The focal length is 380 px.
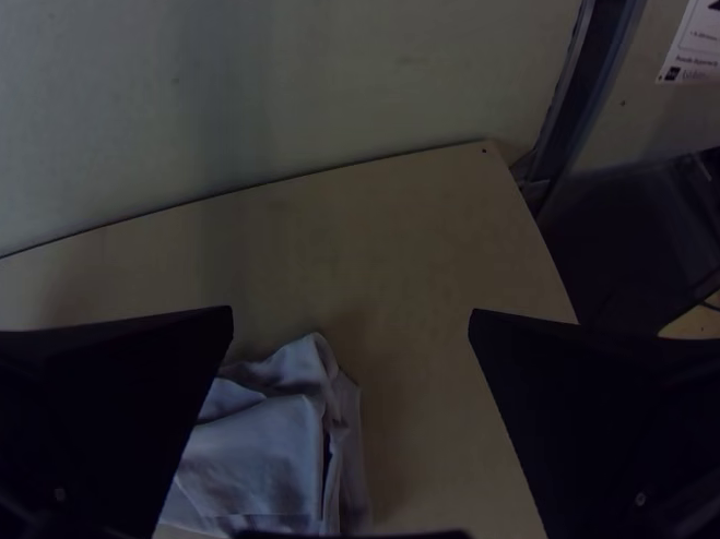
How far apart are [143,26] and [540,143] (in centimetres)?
57.9

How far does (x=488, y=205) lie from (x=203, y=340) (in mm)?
425

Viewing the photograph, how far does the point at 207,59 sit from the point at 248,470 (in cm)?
42.6

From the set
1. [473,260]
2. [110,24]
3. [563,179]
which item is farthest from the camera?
[563,179]

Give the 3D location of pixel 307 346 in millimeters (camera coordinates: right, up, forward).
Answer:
(-50, -76, 359)

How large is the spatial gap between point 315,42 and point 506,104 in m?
0.28

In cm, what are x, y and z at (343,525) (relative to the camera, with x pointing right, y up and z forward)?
(-1.5, -26.2, 31.6)

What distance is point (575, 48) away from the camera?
0.37m

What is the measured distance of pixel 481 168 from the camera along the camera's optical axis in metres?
0.47

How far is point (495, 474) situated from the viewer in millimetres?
326

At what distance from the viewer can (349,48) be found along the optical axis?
0.34 metres

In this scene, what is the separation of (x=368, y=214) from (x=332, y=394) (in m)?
0.22

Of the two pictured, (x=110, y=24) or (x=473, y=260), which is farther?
(x=473, y=260)

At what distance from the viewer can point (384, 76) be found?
15.18 inches

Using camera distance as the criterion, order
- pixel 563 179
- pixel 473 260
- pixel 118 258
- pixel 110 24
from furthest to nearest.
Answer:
pixel 563 179, pixel 118 258, pixel 473 260, pixel 110 24

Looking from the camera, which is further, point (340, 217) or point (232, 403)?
point (340, 217)

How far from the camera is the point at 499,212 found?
1.463ft

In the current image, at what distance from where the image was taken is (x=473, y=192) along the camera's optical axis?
460 mm

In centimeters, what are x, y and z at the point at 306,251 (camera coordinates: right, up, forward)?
(-6.3, 2.1, 44.3)

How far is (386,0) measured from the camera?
0.977ft

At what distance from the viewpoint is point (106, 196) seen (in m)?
0.46

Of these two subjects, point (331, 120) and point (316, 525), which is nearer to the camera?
point (316, 525)

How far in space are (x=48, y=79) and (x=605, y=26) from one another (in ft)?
2.26
